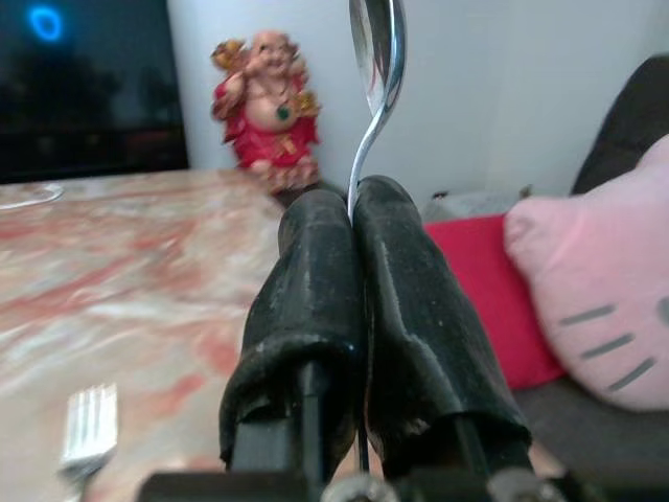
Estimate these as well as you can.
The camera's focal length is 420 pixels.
Q: Estimate depth: the point at x=46, y=361.
(A) 0.656 metres
(B) 0.195 metres
(C) 0.292 metres
(D) 0.438 metres
A: (C)
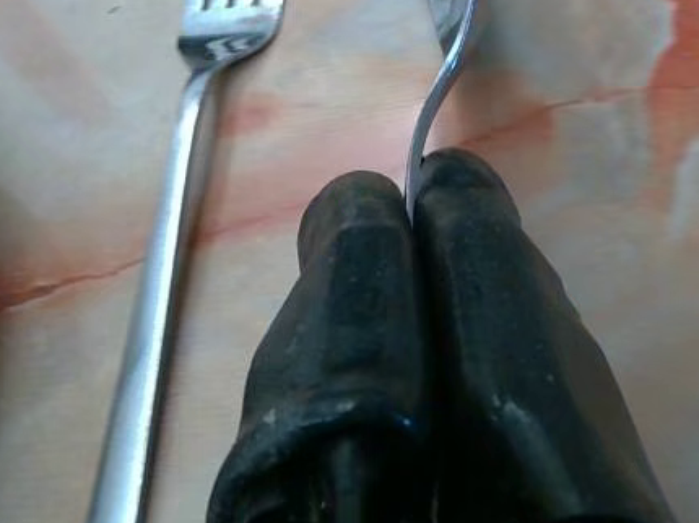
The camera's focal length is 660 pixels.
Q: Estimate depth: the point at x=364, y=155.
(A) 0.134 metres
(B) 0.568 metres
(C) 0.276 metres
A: (A)
